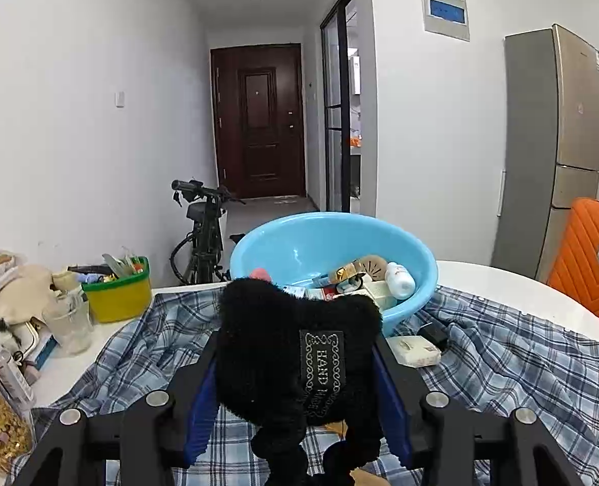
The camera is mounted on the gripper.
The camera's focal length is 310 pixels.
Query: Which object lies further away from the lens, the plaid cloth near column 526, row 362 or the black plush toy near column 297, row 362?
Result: The plaid cloth is further away.
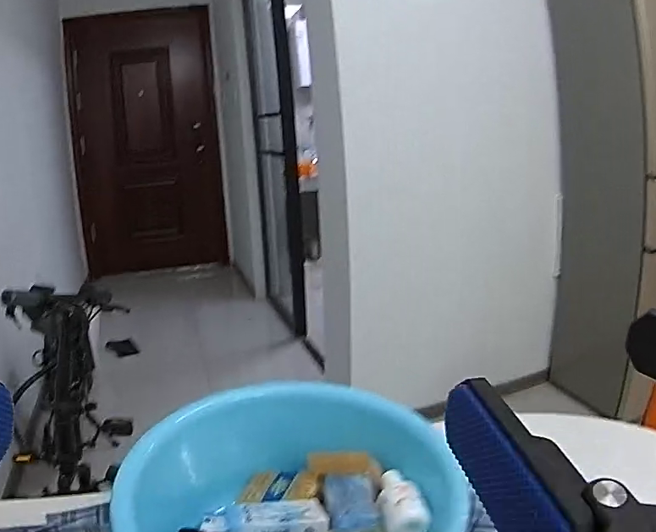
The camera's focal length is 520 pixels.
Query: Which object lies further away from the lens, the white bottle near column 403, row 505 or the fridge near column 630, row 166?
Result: The fridge is further away.
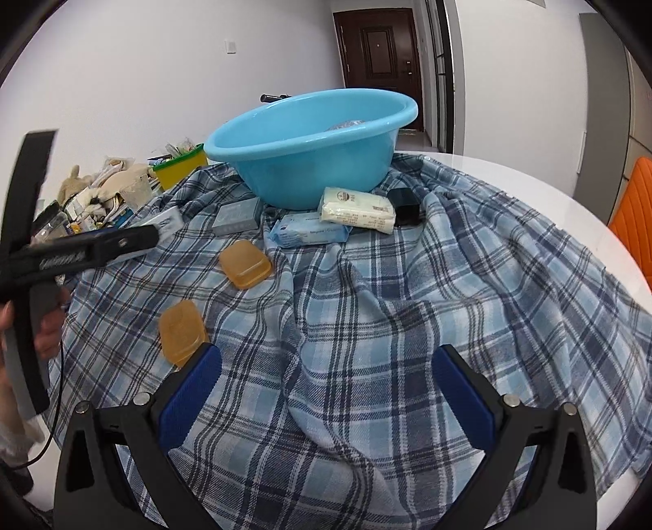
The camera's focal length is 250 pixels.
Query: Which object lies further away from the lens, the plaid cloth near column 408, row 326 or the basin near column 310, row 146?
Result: The basin is further away.
